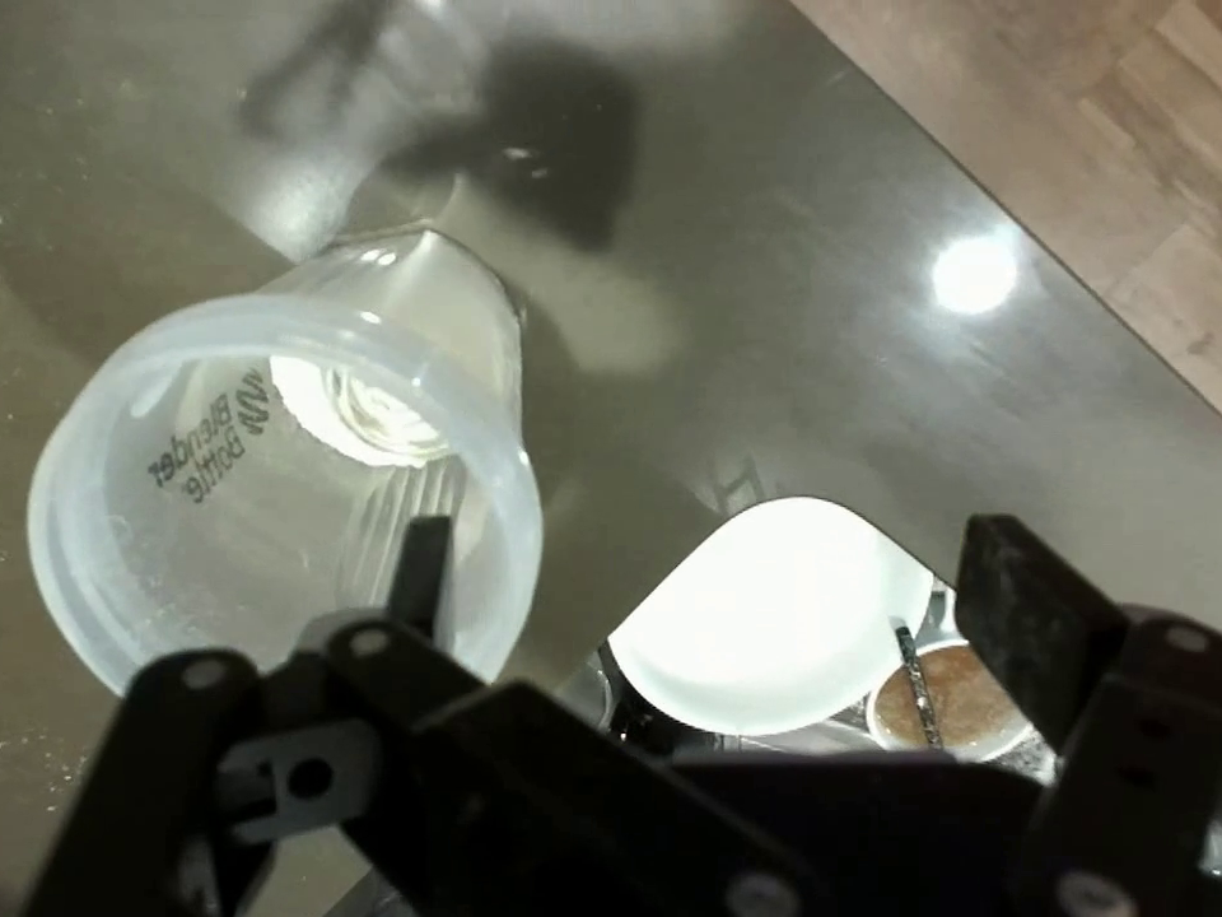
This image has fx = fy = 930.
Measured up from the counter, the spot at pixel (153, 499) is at 10.0 cm.
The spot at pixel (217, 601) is 10.3 cm above the counter.
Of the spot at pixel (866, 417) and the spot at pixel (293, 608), the spot at pixel (293, 608) is higher.
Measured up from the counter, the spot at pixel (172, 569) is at 10.6 cm.
